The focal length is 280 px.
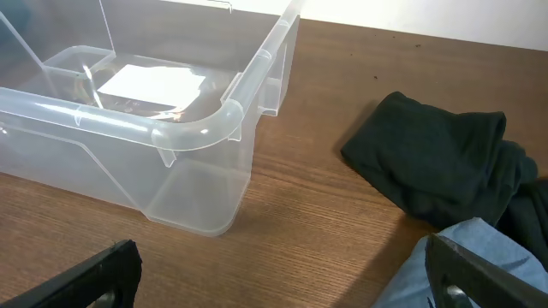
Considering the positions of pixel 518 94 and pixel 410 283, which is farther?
pixel 518 94

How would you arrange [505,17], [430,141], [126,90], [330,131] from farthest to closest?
1. [505,17]
2. [126,90]
3. [330,131]
4. [430,141]

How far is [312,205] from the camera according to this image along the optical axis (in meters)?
0.263

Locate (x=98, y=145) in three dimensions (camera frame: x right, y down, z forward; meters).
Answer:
(-0.106, -0.005, 0.170)

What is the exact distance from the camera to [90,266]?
7.2 cm

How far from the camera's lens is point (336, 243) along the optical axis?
0.238m

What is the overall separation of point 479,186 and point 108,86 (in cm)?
45.2

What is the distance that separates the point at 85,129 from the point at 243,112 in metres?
0.082

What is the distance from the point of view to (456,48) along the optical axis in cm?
49.7

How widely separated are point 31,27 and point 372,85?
0.488 metres

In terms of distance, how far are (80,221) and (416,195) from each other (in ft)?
0.996

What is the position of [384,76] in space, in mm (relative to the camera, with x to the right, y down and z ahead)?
(172, -117, 424)

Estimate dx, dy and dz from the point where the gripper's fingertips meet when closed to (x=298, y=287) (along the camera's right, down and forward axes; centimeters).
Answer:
(2.1, 6.9, 11.8)

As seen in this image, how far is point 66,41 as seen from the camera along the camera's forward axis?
0.429 m

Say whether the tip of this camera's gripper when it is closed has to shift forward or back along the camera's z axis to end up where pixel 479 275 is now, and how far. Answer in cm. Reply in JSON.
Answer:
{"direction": "back", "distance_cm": 2.5}

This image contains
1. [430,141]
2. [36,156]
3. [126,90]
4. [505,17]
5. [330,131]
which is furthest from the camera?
[505,17]

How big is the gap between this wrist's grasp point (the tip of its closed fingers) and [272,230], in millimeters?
154

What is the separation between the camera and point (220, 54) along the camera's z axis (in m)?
0.391

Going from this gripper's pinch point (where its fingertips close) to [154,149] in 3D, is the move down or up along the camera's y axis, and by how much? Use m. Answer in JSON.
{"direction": "up", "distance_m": 0.037}

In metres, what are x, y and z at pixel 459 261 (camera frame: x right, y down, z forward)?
(0.053, 0.031, 0.078)

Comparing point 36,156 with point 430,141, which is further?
point 430,141

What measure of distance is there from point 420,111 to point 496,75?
0.827ft

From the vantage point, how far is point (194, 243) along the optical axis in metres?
0.235

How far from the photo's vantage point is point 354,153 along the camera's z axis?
28.8 cm

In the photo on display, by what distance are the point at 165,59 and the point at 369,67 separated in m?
0.318

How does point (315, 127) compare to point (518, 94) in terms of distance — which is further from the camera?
point (518, 94)

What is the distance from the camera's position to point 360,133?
294mm
